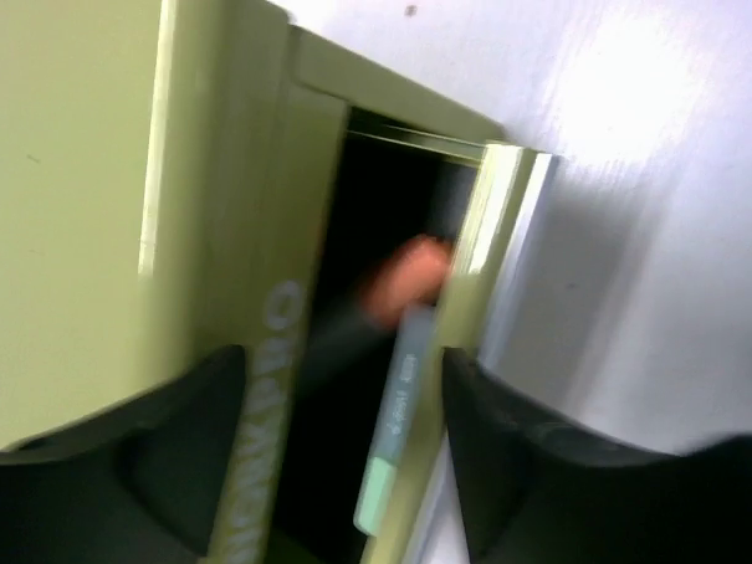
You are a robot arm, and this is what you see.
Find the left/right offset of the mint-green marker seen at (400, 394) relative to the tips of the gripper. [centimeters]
right: 2.4 cm
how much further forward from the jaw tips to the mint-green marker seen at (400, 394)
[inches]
0.9 in
